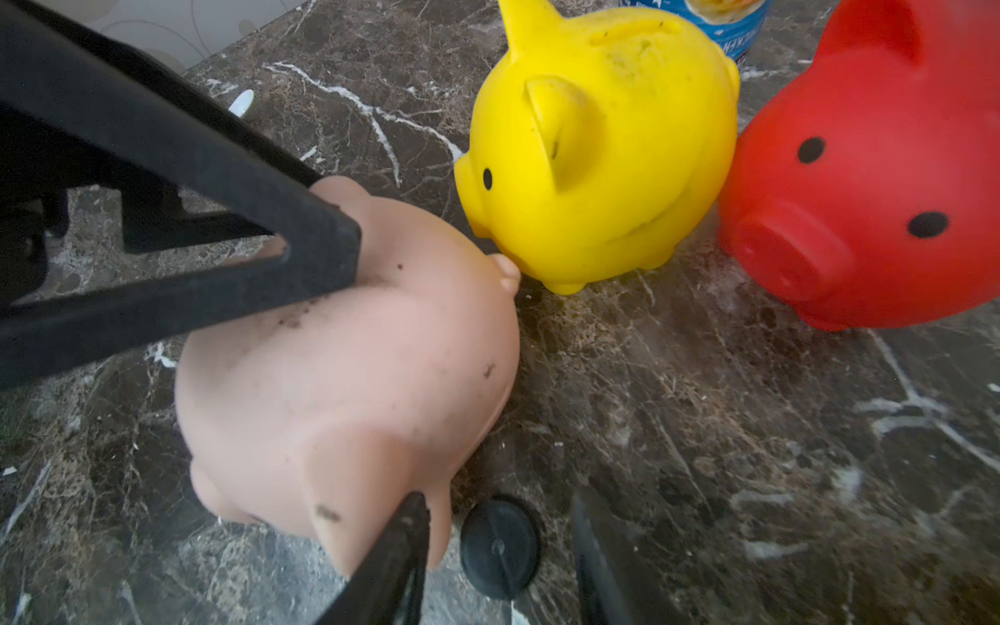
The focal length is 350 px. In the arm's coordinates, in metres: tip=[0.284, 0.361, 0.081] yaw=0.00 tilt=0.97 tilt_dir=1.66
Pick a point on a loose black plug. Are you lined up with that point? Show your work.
Loose black plug: pixel (500, 546)
Going straight down, the gripper lands at: (521, 513)
Offset right in the picture ≈ -0.009 m
Offset up in the picture ≈ -0.011 m
Picture right, in the arm's axes = (cos(yaw), sin(yaw)) = (cos(0.00), sin(0.00)) = (1.000, 0.000)
Picture up, in the arm's axes = (-sin(yaw), cos(yaw)) = (0.000, 1.000)
Move = offset right × picture right + offset up × picture up = -0.009 × (1.000, 0.000) + (-0.011) × (0.000, 1.000) = (-0.009, -0.011) m
New position = tip + move = (0.284, 0.361) + (-0.009, -0.011) = (0.275, 0.350) m
Distance to move = √((-0.009)² + (-0.011)²) = 0.014 m
Lined up (within 0.02 m)? 0.014 < 0.02, so yes
